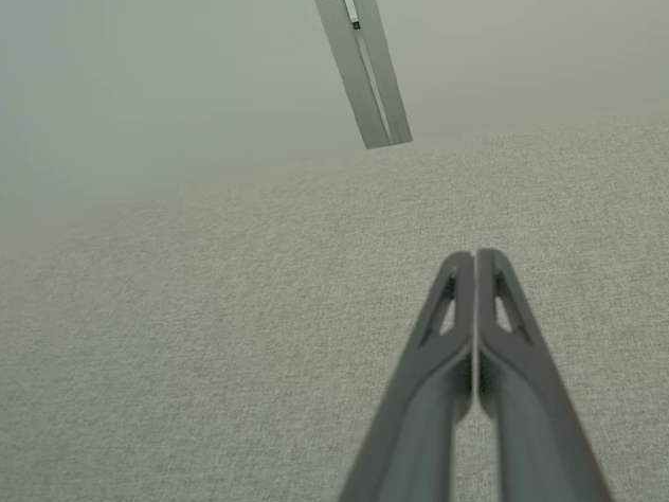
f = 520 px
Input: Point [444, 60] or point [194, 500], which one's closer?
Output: point [194, 500]
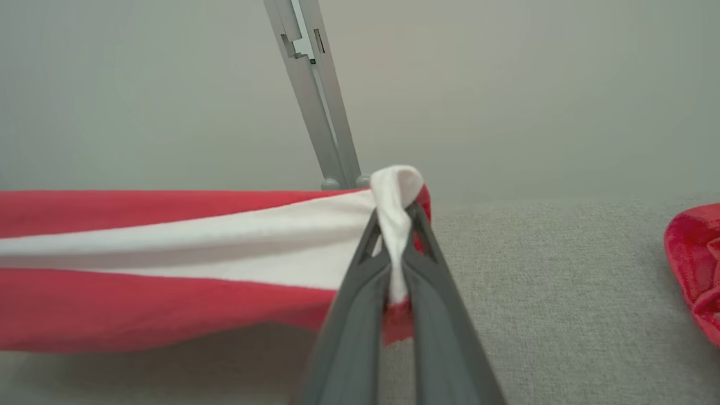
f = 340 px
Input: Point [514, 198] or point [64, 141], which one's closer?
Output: point [514, 198]
